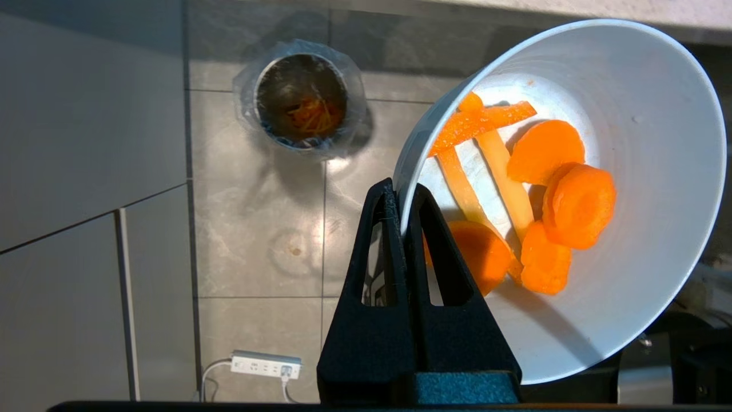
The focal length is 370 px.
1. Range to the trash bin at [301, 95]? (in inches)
37.4
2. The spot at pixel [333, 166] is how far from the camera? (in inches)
41.9
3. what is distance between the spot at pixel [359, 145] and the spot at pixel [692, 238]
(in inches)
37.6
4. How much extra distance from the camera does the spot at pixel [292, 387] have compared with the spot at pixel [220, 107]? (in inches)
8.2
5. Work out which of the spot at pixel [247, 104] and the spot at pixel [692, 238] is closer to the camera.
spot at pixel [692, 238]
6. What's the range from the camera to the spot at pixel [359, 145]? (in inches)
41.7
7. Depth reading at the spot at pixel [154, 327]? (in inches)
30.0
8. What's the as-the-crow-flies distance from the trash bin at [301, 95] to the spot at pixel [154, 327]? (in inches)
24.8
